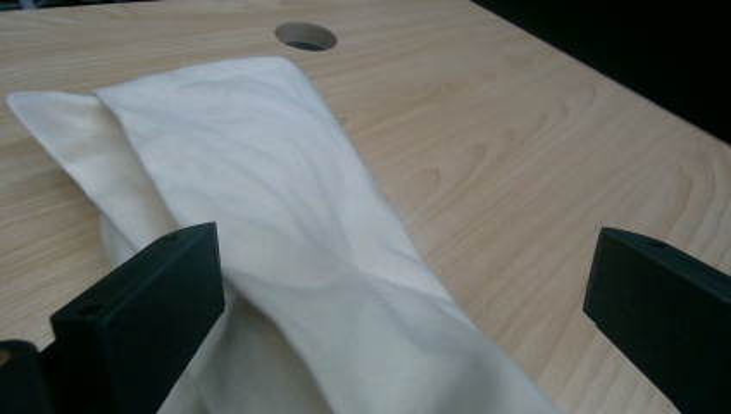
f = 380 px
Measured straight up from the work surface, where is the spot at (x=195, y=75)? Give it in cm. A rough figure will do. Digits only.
4
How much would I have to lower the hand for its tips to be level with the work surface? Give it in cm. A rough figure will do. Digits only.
5
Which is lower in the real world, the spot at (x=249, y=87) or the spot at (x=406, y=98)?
spot at (x=406, y=98)
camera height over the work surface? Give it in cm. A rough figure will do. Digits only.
14
